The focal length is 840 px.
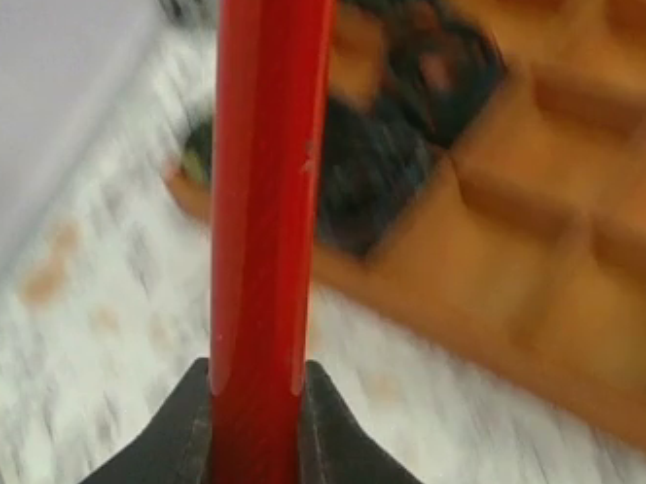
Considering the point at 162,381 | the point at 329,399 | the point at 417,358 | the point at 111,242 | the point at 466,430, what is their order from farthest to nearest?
the point at 111,242 → the point at 162,381 → the point at 417,358 → the point at 466,430 → the point at 329,399

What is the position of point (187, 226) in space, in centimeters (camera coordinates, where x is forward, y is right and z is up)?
(56.4, -9.3, 1.0)

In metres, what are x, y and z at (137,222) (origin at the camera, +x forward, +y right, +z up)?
(0.580, -0.131, 0.013)

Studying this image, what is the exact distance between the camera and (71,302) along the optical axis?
554mm

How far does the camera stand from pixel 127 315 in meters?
0.534

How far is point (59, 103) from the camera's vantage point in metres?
0.664

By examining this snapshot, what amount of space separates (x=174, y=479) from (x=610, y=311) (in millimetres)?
393

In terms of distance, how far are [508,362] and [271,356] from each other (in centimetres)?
34.4

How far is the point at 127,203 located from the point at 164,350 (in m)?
0.132

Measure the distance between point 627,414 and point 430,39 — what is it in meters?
0.239

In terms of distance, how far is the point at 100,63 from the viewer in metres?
0.693

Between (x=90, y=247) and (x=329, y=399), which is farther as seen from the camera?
(x=90, y=247)

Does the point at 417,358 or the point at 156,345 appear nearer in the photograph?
the point at 417,358

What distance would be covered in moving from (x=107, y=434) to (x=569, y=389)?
0.861ft

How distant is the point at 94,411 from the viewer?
49.9 centimetres

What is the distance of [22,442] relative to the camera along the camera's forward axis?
500 millimetres

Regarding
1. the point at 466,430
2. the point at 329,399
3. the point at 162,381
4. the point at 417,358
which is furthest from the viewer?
the point at 162,381

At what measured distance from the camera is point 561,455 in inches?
16.32

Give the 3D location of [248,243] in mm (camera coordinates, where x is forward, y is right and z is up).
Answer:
(97, -9, 0)

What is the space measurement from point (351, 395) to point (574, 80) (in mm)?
227

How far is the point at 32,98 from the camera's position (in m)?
0.638

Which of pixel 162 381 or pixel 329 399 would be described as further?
pixel 162 381

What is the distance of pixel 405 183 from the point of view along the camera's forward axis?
46.1 cm
